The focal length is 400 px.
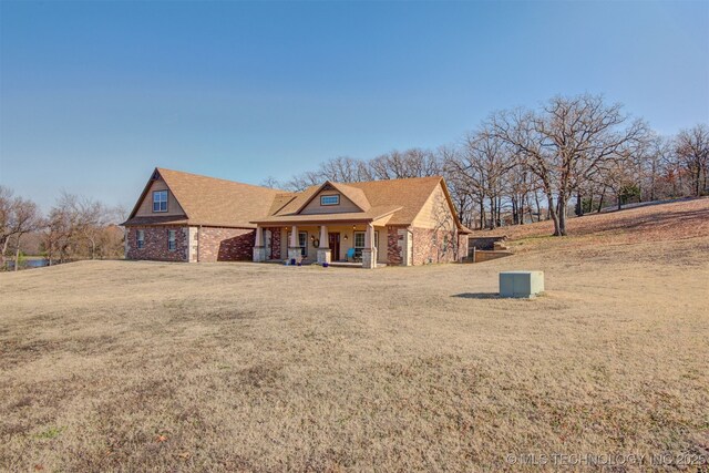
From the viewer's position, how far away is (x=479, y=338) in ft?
21.2

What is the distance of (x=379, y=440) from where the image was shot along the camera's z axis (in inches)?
140

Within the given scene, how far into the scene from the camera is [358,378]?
488 cm

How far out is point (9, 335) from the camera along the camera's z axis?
740 cm

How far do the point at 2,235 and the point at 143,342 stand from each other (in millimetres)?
42036

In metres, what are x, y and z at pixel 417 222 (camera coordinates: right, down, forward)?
(3.79, -0.87, 24.22)

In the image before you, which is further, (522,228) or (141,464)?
(522,228)

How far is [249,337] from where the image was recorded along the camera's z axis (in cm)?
675

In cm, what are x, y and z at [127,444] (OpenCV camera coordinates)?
(-202, 186, 357)

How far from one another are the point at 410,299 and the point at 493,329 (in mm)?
3473

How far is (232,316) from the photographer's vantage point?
8570 millimetres

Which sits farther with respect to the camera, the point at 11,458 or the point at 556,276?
the point at 556,276

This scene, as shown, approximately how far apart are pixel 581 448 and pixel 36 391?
5781 millimetres

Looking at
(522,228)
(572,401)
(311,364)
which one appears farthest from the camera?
(522,228)

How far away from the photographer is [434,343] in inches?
243

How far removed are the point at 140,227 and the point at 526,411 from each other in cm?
2969

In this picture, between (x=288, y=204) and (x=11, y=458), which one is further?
(x=288, y=204)

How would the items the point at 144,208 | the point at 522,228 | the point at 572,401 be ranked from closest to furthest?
the point at 572,401, the point at 144,208, the point at 522,228

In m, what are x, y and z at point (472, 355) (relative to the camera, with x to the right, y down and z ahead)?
(1.65, 1.66, 5.58)

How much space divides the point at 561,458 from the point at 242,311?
23.3ft

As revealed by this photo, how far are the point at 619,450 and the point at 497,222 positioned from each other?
5127 centimetres

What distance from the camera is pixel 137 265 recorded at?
22.9 m

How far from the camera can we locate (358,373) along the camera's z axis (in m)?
5.03
